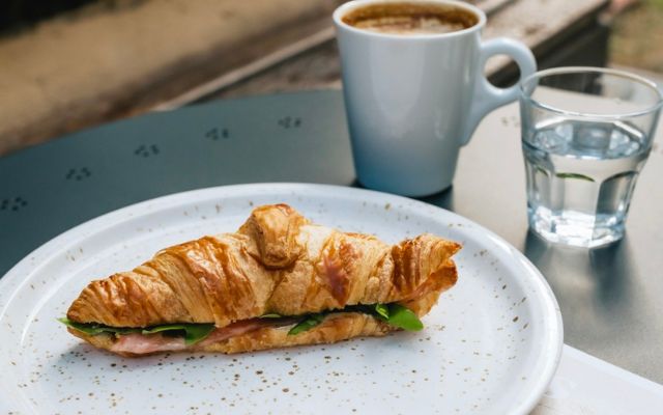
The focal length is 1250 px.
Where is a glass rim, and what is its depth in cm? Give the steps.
Location: (592, 71)
Edges: (518, 85), (662, 95)
Size in the image = sqrt((662 - 518)**2 + (95 - 85)**2) = 144 px
Actual size ~ 7.4 cm
Depth = focal length * actual size / size in the image = 1250 * 7.4 / 144 = 64.2 cm
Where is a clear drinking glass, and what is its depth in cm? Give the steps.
Location: (584, 150)
Edges: (570, 244), (597, 70)
Size in the image = sqrt((597 - 570)**2 + (244 - 70)**2) = 176 px
Actual size ~ 8.8 cm
Depth = focal length * actual size / size in the image = 1250 * 8.8 / 176 = 62.5 cm
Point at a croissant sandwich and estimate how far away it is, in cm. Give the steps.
Location: (265, 288)
Edges: (60, 320), (455, 267)
Size in the image = sqrt((455 - 60)**2 + (320 - 267)**2) = 399 px
Actual size ~ 17.7 cm
Depth = focal length * actual size / size in the image = 1250 * 17.7 / 399 = 55.5 cm
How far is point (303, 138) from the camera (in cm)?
74.2
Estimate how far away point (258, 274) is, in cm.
55.5
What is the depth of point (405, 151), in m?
0.66
